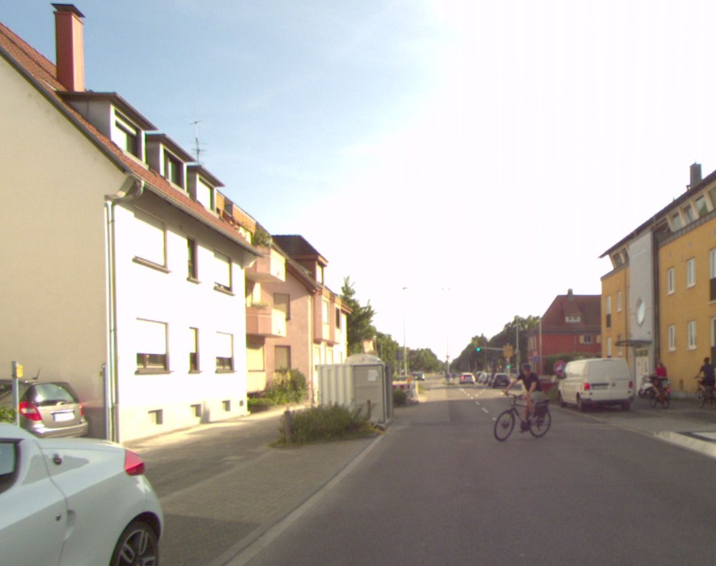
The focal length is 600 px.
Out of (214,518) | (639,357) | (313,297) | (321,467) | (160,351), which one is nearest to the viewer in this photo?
(214,518)

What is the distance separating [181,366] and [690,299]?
813 inches

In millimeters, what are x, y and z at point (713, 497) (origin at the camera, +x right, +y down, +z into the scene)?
(4476, 2653, 6542)

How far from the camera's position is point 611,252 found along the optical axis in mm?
38236

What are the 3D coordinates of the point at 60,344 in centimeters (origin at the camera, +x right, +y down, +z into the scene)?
(-629, 149, 1486)

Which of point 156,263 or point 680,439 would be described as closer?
point 680,439

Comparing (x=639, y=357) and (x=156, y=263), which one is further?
(x=639, y=357)

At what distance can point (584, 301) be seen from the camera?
6702 cm

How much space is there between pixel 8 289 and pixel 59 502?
12.9 metres

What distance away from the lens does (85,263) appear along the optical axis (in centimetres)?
1497

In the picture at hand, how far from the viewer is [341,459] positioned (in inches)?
474

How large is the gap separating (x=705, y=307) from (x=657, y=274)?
5722 mm

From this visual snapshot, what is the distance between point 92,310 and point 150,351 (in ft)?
7.69

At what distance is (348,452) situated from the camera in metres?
12.9

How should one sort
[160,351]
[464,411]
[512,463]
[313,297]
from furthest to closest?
1. [313,297]
2. [464,411]
3. [160,351]
4. [512,463]

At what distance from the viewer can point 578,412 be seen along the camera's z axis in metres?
21.0

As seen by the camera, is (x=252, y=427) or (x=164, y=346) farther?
(x=252, y=427)

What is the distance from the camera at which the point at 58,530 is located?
3.57 m

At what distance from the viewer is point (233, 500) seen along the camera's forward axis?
8.44 metres

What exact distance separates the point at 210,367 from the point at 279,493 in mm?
11956

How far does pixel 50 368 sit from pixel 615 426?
1404 cm

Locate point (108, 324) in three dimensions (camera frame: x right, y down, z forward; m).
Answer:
(-5.33, 1.05, 14.86)

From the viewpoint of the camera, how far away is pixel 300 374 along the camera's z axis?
106 feet
